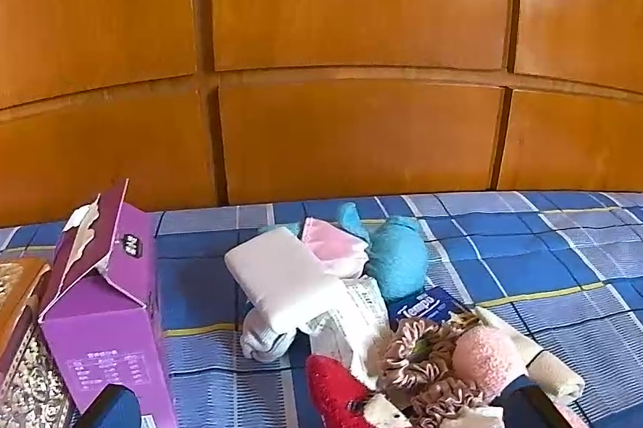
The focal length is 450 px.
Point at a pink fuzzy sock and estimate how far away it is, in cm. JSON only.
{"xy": [483, 355], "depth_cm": 27.2}
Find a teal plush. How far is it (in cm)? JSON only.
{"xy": [396, 253], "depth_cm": 36.6}
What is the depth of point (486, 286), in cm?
40.8
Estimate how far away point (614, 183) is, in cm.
63.7
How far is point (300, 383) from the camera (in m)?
0.313
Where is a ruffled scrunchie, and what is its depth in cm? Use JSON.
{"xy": [422, 366], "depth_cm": 29.0}
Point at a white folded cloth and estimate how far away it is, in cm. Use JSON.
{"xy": [280, 279], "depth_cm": 30.9}
